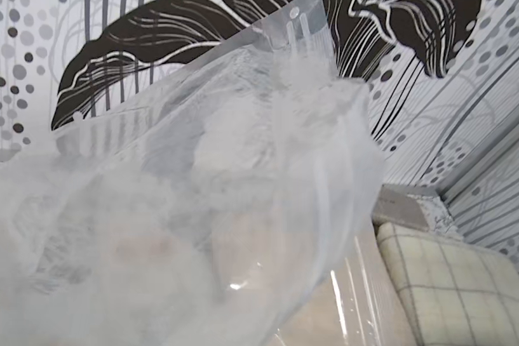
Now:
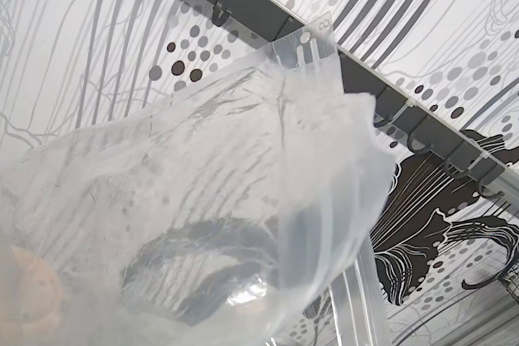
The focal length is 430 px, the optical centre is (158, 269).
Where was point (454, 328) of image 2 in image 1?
out of view
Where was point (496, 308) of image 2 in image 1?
out of view
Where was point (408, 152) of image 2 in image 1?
out of view
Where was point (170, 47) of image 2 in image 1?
out of view
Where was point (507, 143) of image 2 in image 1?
out of view
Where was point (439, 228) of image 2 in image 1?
out of view
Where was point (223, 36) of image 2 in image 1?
out of view
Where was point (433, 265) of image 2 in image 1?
out of view
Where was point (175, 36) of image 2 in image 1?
out of view
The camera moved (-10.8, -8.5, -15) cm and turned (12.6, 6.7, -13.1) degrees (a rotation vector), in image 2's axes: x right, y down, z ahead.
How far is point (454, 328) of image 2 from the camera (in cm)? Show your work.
In image 1: out of view, so can't triangulate
Depth ≈ 84.9 cm
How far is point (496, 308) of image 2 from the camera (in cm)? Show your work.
In image 1: out of view, so can't triangulate
Depth ≈ 79.9 cm
